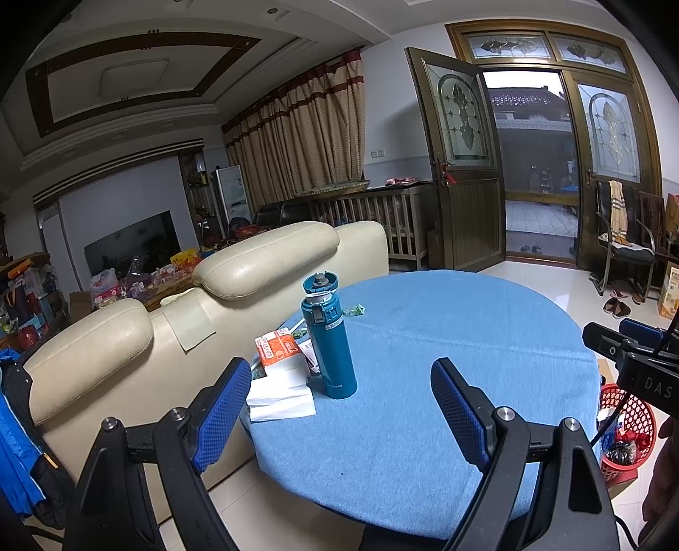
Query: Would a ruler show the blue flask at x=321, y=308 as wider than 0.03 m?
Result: yes
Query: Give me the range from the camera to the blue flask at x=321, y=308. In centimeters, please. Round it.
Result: It's about 39 cm away.
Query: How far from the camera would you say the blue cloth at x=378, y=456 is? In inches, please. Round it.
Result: About 14 in from the camera.
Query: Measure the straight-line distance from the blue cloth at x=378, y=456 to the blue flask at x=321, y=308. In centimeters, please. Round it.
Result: Around 25 cm, point to point.
